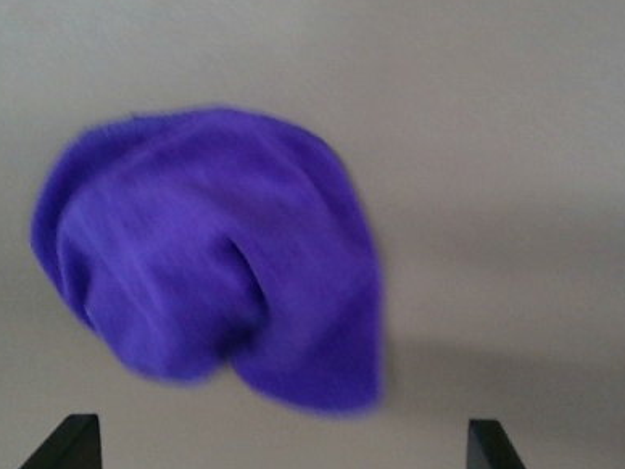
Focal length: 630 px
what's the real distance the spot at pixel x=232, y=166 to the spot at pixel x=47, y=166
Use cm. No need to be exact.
10 centimeters.
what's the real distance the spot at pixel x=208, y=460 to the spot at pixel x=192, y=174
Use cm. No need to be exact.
16 centimeters.
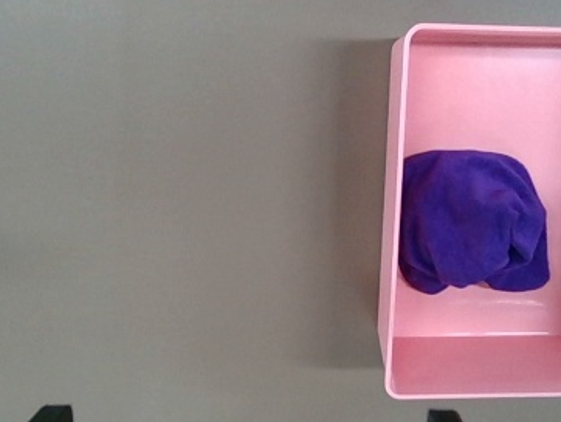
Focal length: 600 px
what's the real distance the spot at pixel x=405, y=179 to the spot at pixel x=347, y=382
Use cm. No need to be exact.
23 centimeters.
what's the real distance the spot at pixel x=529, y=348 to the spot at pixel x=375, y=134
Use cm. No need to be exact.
27 centimeters.
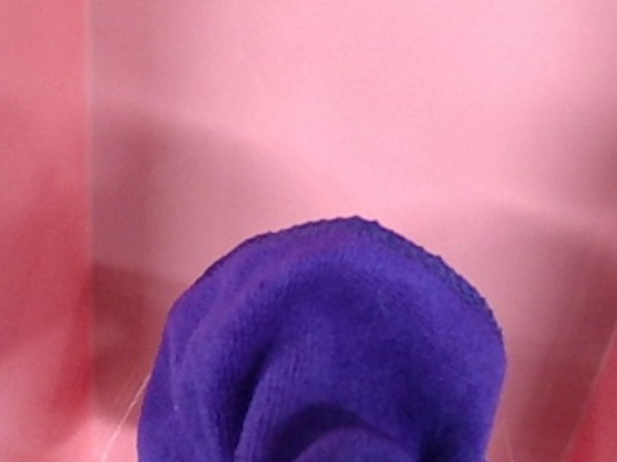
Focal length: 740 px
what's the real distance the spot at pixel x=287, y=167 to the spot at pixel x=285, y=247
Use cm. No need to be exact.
12 centimeters.
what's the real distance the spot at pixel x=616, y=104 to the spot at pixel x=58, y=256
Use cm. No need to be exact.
21 centimeters.
